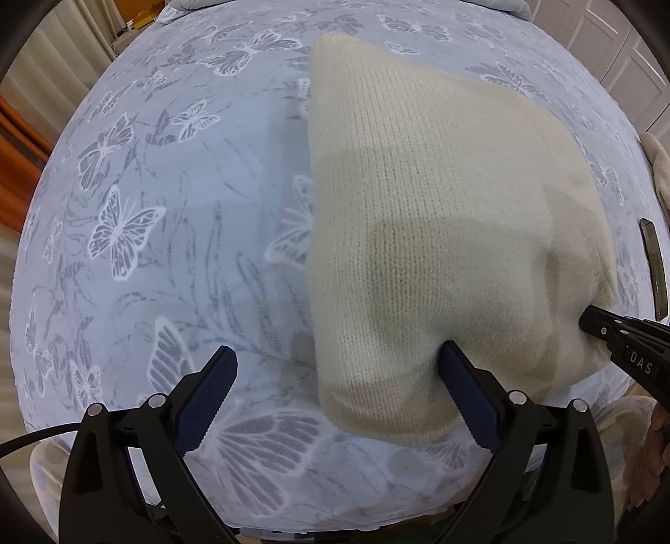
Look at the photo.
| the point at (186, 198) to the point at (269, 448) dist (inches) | 8.1 |
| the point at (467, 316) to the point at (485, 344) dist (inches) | 0.9 |
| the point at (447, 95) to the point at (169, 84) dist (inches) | 15.5 |
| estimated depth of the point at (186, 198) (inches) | 7.5 |
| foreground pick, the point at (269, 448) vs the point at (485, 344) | point at (485, 344) |
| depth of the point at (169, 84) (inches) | 9.9 |
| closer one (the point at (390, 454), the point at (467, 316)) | point at (467, 316) |
